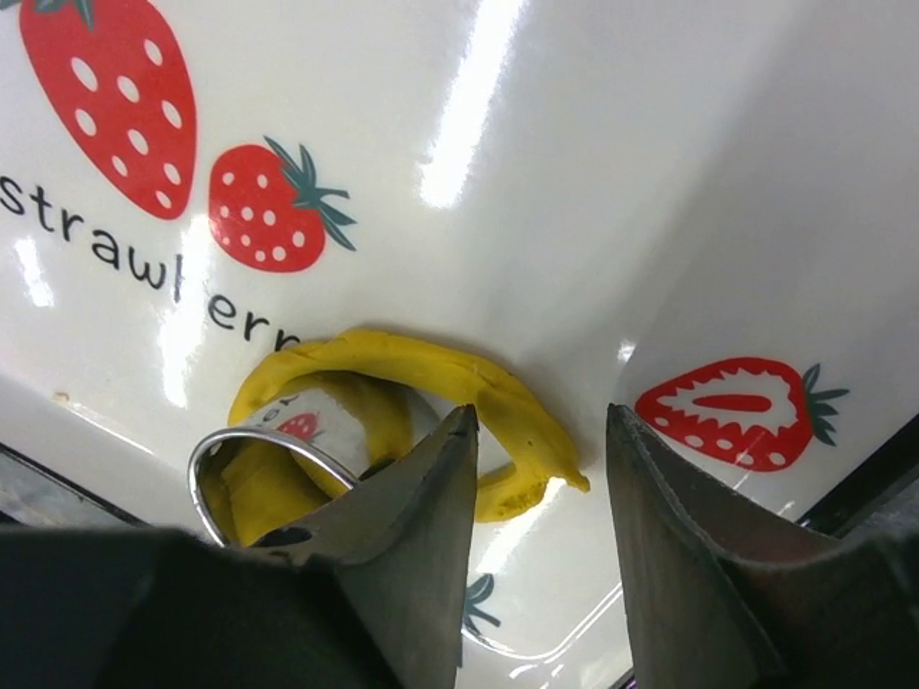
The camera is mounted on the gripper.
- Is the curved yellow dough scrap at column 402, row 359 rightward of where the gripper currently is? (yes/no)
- No
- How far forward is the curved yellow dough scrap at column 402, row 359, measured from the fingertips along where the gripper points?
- Close to 1.5 cm.
